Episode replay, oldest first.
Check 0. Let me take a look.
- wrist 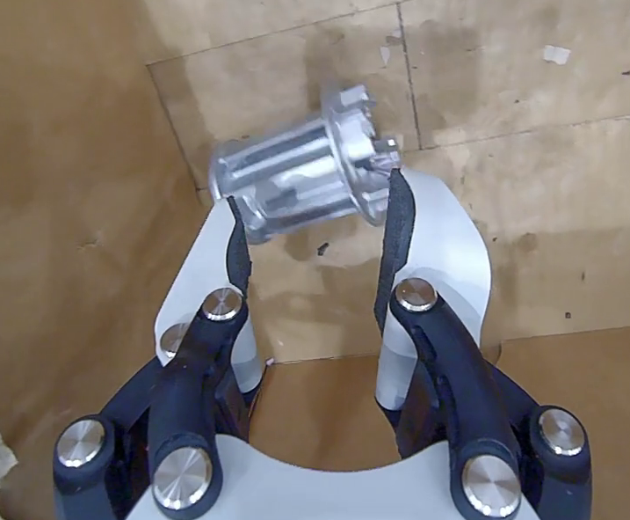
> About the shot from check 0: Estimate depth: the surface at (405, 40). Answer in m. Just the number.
0.16
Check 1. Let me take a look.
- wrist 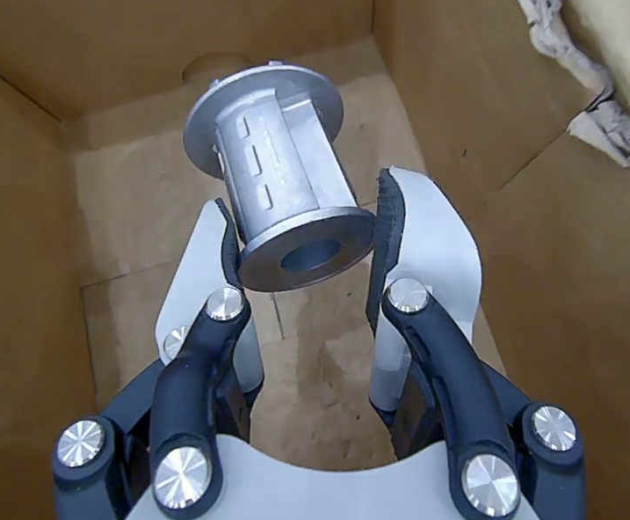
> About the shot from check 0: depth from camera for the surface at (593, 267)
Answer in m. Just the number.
0.20
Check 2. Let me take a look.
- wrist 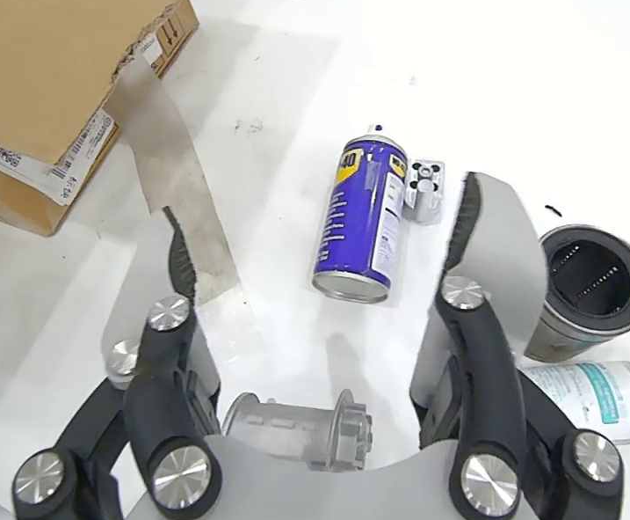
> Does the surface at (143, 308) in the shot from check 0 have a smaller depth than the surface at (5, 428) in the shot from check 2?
yes
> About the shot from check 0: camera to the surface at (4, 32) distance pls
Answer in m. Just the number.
0.12
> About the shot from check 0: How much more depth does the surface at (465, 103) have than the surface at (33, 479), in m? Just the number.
0.04
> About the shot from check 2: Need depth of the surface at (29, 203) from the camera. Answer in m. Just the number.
0.30
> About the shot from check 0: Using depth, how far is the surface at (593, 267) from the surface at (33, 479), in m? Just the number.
0.23
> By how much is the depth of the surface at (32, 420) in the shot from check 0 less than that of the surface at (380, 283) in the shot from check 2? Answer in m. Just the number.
0.10
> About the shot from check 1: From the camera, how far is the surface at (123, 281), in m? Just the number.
0.26
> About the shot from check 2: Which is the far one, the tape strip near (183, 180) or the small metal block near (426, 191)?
tape strip
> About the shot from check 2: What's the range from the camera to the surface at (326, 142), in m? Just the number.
0.31
